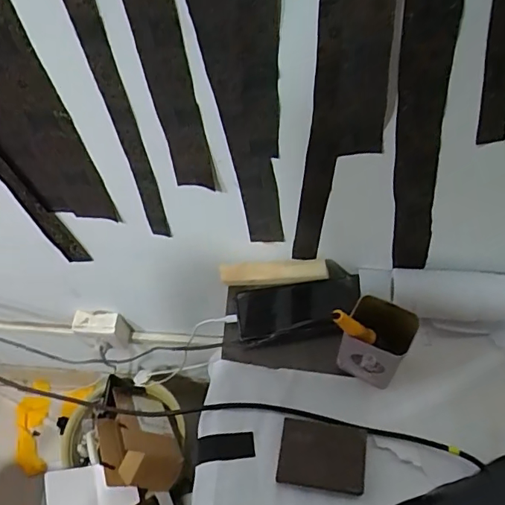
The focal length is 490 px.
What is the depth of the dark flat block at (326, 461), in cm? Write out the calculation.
Endpoints: (279, 448), (365, 463)
Actual size ≈ 10.0 cm
Size in the image = √((365 - 279)² + (463 - 448)²) = 87 px
Distance = focal length · actual size / size in the image = 490 · 10.0 / 87 = 56.3 cm
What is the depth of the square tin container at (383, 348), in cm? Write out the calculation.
Endpoints: (392, 303), (357, 378)
Actual size ≈ 10.0 cm
Size in the image = √((392 - 357)² + (378 - 303)²) = 83 px
Distance = focal length · actual size / size in the image = 490 · 10.0 / 83 = 59.0 cm
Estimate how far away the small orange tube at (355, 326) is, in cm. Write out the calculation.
Endpoints: (332, 314), (375, 342)
Actual size ≈ 5.6 cm
Size in the image = √((375 - 332)² + (342 - 314)²) = 51 px
Distance = focal length · actual size / size in the image = 490 · 5.6 / 51 = 53.8 cm
